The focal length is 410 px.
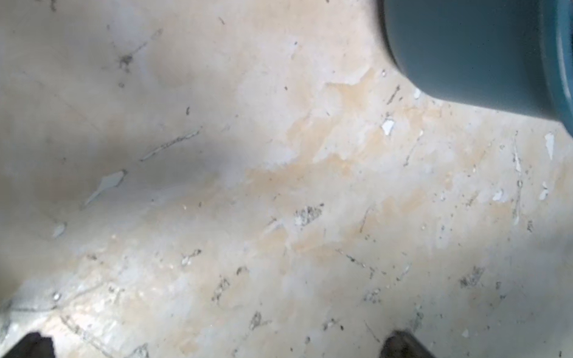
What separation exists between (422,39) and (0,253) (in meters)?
0.15

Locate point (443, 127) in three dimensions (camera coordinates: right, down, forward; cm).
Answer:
(7.5, -2.5, 21.3)

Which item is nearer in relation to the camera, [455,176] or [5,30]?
[5,30]

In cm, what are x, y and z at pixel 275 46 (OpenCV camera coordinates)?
(-0.4, -4.4, 13.9)

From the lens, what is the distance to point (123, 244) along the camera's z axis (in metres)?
0.12

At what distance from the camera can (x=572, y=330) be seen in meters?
0.38

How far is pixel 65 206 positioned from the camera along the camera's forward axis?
0.11 meters

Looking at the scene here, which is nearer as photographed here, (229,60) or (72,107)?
(72,107)

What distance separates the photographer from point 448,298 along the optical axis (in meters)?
0.25

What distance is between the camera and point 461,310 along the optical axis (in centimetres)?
25.9

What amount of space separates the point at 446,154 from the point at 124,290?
0.542 feet

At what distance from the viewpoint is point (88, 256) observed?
0.375 feet

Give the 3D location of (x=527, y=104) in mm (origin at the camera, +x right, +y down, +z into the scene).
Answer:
(75, -23, 140)

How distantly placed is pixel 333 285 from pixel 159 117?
105 millimetres

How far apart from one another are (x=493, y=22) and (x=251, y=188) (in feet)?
0.30

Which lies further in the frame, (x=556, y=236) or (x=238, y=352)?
(x=556, y=236)

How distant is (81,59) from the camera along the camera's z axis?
3.93 inches

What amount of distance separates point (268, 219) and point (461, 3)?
94mm

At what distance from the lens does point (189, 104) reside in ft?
0.40

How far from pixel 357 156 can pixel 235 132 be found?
0.06m

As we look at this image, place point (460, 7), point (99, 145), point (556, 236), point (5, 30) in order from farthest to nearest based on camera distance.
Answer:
point (556, 236), point (460, 7), point (99, 145), point (5, 30)

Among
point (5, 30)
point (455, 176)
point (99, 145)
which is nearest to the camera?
point (5, 30)

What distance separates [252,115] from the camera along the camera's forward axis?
13.9cm
